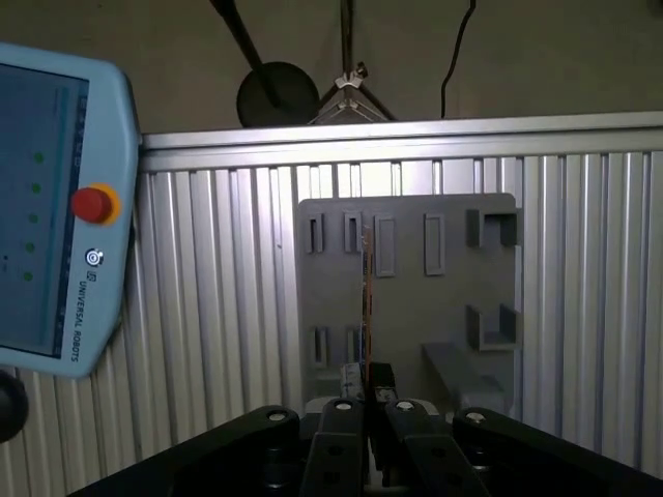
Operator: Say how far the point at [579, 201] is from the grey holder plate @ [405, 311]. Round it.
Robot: 20 cm
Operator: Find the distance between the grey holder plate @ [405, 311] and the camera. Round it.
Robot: 40 cm
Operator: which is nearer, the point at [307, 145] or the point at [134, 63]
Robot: the point at [307, 145]
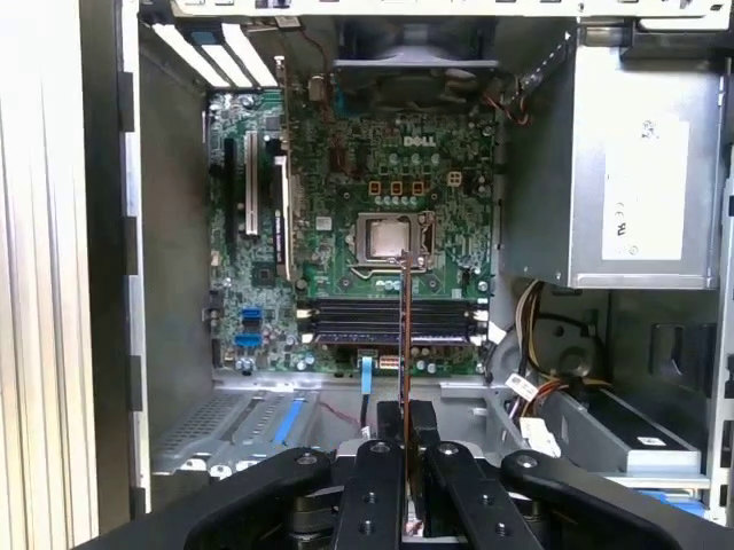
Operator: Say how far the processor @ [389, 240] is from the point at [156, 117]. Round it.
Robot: 20 cm
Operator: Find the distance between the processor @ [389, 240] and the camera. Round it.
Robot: 39 cm
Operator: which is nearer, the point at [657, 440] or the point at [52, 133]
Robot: the point at [657, 440]
